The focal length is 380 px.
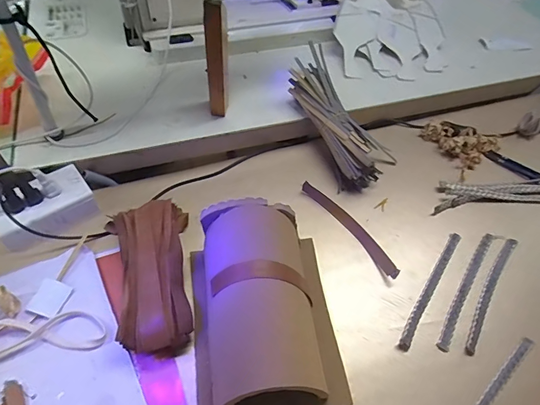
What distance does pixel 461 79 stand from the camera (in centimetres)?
76.6

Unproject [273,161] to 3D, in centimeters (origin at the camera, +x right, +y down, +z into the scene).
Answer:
(0.6, -6.5, 59.9)

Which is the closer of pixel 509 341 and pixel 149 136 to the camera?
pixel 509 341

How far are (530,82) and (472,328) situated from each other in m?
0.532

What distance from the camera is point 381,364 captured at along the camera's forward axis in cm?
43.1

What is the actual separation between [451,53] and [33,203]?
78.1cm

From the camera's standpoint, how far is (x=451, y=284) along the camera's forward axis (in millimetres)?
494

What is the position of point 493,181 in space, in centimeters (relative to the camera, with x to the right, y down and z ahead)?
(35.3, -3.4, 59.9)

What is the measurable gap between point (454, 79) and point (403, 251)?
1.417 feet

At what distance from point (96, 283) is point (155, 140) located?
0.239m

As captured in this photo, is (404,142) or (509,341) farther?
(404,142)

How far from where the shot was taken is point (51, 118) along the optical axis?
1.813 ft

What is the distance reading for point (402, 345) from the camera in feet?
1.443

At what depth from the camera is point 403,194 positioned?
582mm

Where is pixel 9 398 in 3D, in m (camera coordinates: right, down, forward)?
(-0.261, 0.196, 0.379)

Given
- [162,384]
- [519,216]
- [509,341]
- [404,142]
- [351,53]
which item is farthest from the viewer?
[351,53]

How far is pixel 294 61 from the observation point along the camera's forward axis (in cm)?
60.7

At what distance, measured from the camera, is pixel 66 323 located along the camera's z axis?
1.431ft

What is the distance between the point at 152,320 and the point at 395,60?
0.636m

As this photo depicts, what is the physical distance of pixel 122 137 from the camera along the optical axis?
584 millimetres

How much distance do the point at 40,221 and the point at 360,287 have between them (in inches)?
16.82

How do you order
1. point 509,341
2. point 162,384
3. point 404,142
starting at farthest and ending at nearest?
point 404,142 → point 509,341 → point 162,384

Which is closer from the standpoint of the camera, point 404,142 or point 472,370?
point 472,370
